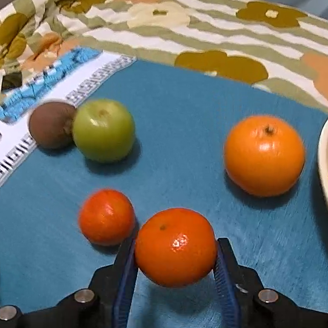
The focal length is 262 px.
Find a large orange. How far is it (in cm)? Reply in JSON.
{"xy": [264, 156], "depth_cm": 16.0}
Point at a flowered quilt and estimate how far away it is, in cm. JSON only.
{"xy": [215, 21], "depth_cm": 82.8}
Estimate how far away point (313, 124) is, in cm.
23.7
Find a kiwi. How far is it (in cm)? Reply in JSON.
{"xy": [49, 125], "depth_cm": 21.5}
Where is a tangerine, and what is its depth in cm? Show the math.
Position in the image: (175, 247)
Edges: (135, 253), (216, 241)
Apparent size = √((216 - 135)² + (253 - 241)²) = 82 px
Real size ≈ 3.4 cm
Distance = focal length × real size / apparent size = 262 × 3.4 / 82 = 10.9 cm
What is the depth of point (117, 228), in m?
0.16
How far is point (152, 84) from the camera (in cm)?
28.8
